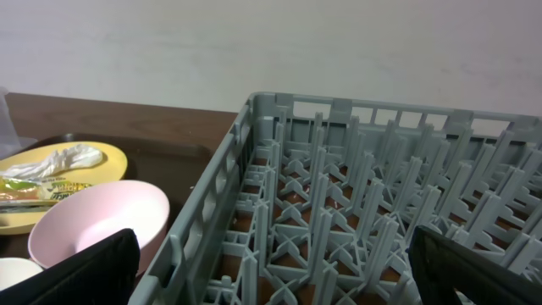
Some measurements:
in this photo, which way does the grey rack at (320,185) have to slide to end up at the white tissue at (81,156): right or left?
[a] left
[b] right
[a]
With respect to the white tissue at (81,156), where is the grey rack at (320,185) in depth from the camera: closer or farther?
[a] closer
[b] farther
[a]
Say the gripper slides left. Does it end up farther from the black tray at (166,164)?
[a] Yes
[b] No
[b]
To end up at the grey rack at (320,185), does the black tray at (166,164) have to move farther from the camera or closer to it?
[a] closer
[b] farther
[a]
